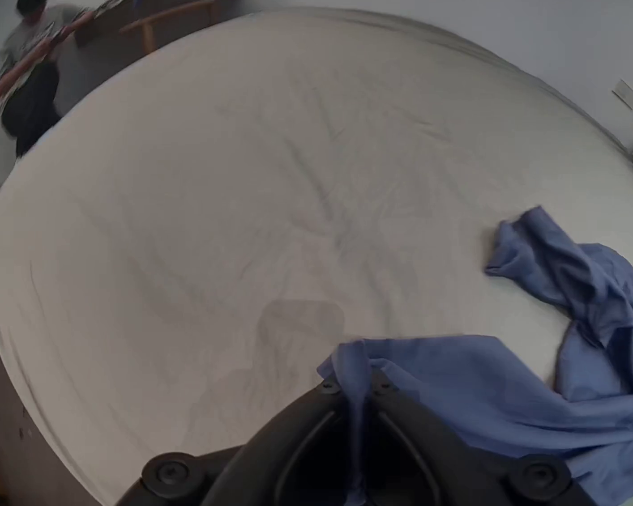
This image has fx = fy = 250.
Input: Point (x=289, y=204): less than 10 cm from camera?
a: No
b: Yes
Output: a
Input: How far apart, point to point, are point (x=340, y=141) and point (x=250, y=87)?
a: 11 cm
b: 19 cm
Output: b
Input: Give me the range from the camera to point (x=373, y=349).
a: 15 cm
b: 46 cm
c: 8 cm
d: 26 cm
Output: a
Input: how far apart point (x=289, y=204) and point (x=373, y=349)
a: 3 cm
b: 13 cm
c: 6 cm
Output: b
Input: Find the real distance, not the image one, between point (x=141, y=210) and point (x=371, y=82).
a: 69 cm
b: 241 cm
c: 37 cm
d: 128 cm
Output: c
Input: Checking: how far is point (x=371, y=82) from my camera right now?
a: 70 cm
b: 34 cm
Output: b
